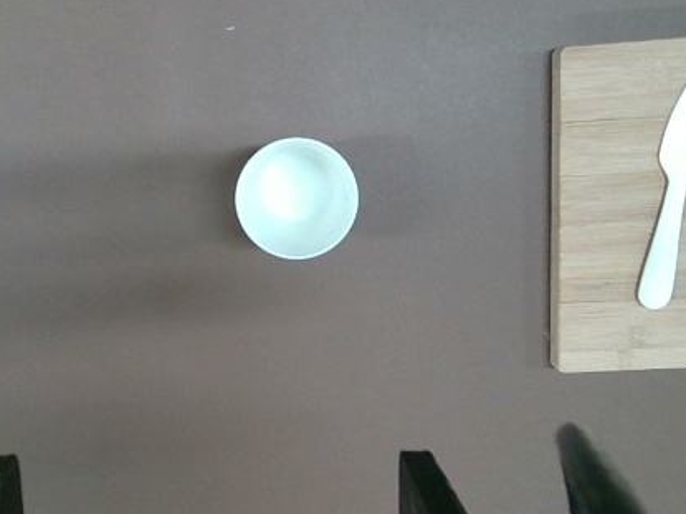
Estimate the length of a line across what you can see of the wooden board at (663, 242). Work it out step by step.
True size ~ 23.5 cm
Opposite edges: (663, 40), (663, 367)
Size in the image = 367 - 40 = 327 px
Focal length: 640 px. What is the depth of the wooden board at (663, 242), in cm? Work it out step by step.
Distance from the camera = focal length * true size / size in the image = 640 * 23.5 / 327 = 46.0 cm
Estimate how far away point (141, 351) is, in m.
0.504
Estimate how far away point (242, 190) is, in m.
0.405
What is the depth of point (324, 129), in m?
0.470
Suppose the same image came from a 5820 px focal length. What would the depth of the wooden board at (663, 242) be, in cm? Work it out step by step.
Distance from the camera = focal length * true size / size in the image = 5820 * 23.5 / 327 = 418.3 cm
